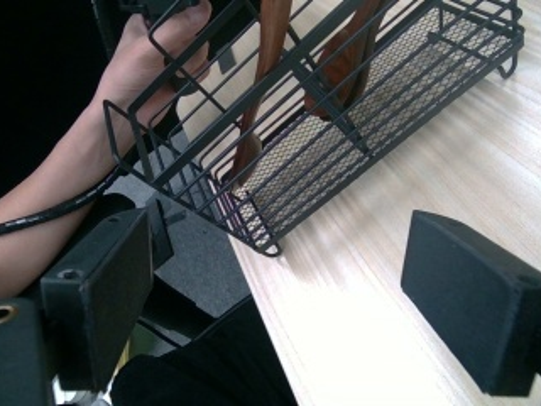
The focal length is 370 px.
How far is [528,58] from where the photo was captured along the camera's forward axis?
0.795 ft

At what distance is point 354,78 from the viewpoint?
0.22 metres

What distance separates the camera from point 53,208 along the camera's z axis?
338mm

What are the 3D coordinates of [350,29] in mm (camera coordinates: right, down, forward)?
(45, -97, 208)

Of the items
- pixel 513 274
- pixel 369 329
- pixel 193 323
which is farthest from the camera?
pixel 193 323

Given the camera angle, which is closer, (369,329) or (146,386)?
(369,329)

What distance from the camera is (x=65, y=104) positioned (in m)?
1.06

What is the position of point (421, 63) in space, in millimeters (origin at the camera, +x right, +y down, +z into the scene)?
(112, -104, 282)

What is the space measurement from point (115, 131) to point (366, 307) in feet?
0.83

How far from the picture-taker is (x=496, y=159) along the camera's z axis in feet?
0.74

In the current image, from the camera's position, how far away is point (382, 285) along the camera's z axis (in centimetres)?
23.1

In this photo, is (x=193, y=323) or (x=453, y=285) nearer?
(x=453, y=285)

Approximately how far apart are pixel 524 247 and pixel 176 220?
3.989 ft

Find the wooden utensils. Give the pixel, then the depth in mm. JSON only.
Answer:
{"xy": [267, 68], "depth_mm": 163}

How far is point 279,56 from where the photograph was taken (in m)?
0.16

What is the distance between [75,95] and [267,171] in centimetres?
100.0

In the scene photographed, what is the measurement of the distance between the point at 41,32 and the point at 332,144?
100.6 cm

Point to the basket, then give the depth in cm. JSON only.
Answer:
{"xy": [355, 93], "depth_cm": 23.4}

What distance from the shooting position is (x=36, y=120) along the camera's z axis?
1033mm
